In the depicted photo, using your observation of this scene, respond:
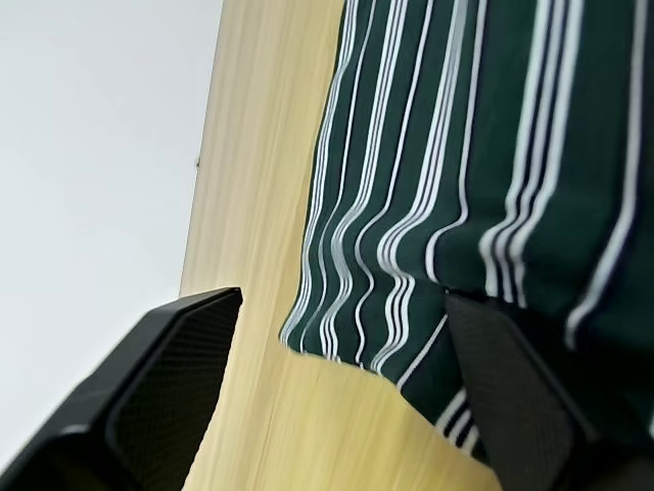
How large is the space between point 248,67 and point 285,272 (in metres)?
0.301

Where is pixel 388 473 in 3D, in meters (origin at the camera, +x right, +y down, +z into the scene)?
(0.022, 0.080, 0.119)

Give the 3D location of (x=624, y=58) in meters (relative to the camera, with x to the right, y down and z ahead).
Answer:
(0.068, -0.048, 0.070)

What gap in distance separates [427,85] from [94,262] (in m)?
0.640

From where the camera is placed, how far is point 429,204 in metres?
0.118

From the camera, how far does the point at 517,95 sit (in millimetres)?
91

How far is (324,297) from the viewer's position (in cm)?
17.2

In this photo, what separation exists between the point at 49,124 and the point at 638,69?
0.670 m

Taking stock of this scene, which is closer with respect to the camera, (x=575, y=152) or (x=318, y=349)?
(x=575, y=152)

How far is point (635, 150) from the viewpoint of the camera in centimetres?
6.8

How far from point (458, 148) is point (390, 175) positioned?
0.035 m

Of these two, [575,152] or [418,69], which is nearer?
[575,152]

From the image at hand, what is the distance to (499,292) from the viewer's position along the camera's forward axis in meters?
0.090

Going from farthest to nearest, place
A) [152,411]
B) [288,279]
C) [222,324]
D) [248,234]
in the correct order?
[248,234] > [288,279] > [222,324] > [152,411]

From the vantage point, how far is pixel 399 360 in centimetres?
12.1

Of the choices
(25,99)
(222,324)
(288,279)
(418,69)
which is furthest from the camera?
(25,99)

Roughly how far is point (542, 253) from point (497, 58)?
6.4 cm

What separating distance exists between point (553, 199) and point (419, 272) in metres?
0.047

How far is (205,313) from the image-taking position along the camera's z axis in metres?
0.076

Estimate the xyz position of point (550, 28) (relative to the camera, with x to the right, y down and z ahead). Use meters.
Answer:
(0.060, -0.065, 0.083)

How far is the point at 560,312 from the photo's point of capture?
0.251 feet

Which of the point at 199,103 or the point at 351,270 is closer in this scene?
the point at 351,270

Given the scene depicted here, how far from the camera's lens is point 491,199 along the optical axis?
9.6 cm
